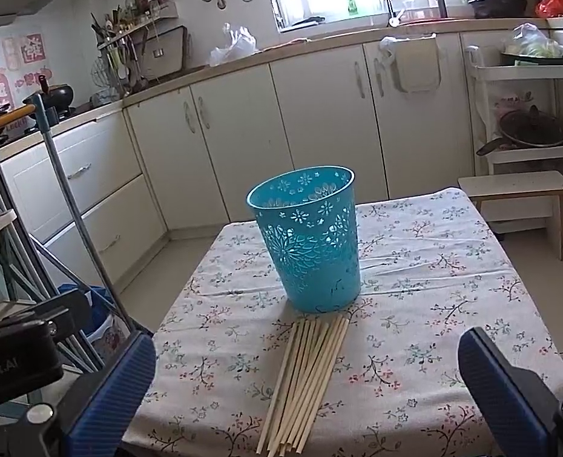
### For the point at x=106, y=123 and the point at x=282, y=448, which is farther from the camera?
the point at x=106, y=123

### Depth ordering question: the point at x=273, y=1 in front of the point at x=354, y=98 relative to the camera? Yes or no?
no

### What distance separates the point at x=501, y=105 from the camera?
1.14 metres

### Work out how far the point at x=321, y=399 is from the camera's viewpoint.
0.34 metres

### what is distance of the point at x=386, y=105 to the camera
1.33 metres

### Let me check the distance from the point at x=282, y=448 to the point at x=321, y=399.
0.07 metres

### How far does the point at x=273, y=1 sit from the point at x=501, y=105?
1.28 metres

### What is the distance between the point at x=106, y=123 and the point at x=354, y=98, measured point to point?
1.08 metres

